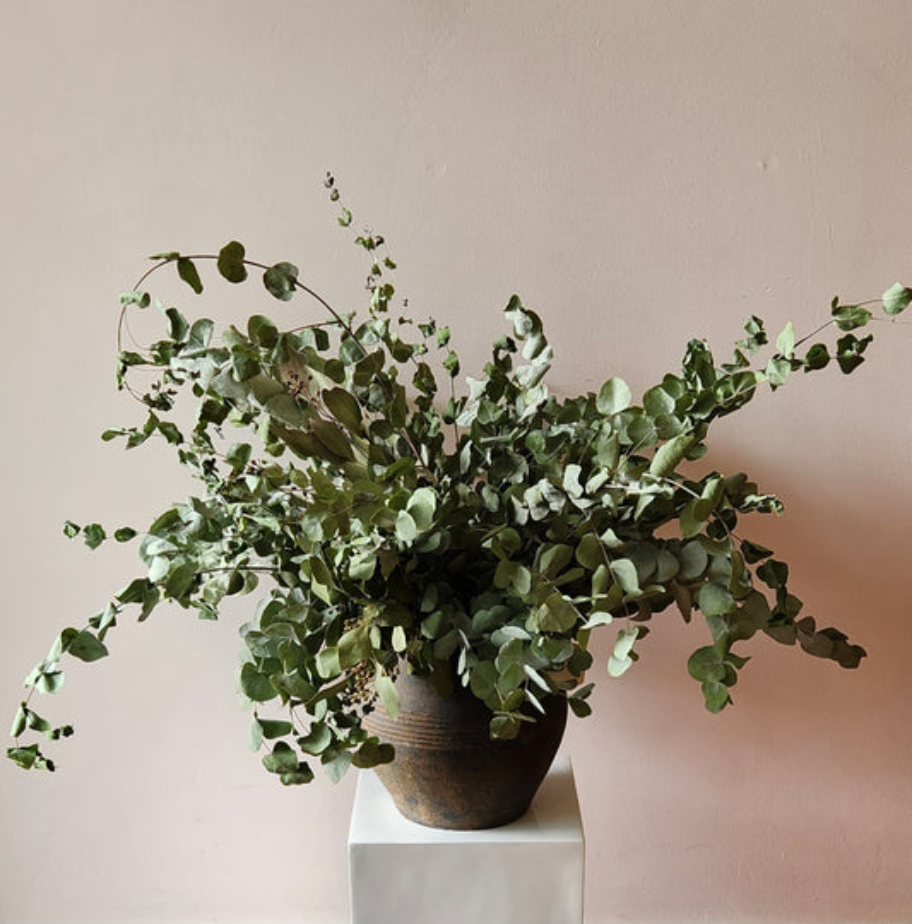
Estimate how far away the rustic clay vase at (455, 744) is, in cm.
113.4
